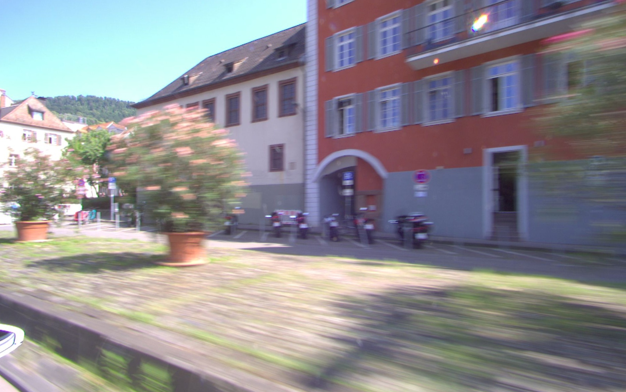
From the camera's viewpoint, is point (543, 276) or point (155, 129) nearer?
point (155, 129)

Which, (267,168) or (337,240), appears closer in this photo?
(337,240)

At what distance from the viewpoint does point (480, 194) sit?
47.5ft

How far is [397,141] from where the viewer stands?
16.9 m

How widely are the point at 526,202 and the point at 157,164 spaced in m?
13.9

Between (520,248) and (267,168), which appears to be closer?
(520,248)

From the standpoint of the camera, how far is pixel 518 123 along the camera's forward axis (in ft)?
45.3

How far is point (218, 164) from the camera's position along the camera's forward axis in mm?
5718

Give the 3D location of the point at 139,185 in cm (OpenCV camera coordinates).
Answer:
(-272, -17, 512)

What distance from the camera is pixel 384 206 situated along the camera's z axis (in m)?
17.2

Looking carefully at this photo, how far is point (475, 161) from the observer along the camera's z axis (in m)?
14.7

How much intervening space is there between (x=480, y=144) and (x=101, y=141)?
31737mm

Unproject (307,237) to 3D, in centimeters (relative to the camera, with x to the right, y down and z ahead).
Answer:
(-27, 190, 1553)

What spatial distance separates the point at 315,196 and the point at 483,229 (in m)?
9.45

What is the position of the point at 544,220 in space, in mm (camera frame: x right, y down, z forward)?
(9265, 938, 13098)

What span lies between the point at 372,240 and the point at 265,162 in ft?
36.1

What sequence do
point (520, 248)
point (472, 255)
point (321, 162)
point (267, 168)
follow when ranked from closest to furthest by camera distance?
point (472, 255) → point (520, 248) → point (321, 162) → point (267, 168)

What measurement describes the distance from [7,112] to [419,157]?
49.1 metres

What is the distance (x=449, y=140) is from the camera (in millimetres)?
15396

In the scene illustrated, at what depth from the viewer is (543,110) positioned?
318 cm

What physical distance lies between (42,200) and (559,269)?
46.6 ft

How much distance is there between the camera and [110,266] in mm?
5554

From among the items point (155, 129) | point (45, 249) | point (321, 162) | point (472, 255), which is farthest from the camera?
point (321, 162)
